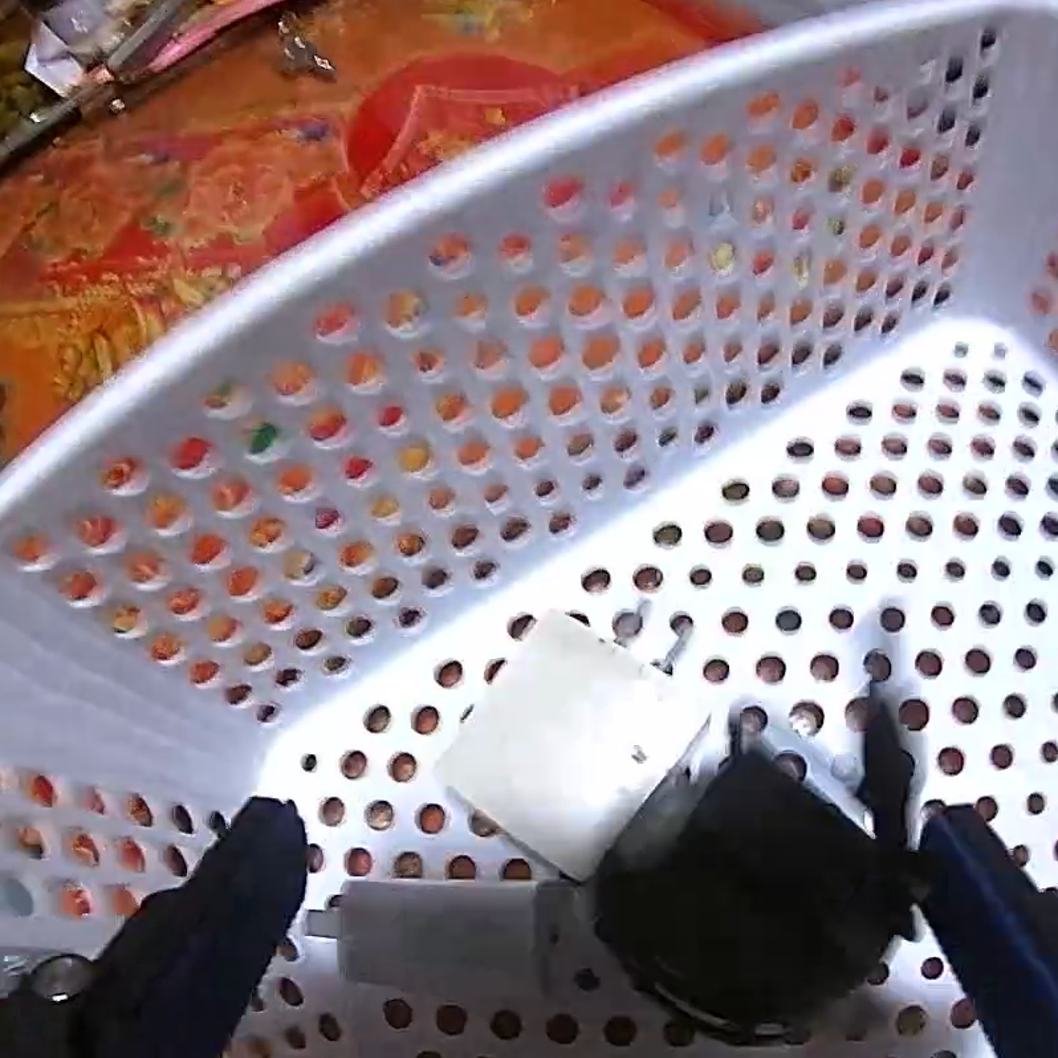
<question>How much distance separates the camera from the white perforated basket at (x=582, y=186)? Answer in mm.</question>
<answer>Close to 137 mm.</answer>
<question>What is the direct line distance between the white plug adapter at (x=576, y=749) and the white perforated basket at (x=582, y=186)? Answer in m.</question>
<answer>Around 0.118 m, point to point.</answer>
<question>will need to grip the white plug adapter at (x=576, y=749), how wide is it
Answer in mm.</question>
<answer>Around 45 mm across.</answer>
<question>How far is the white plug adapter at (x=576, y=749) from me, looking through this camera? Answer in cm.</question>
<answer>Its depth is about 18.0 cm.</answer>
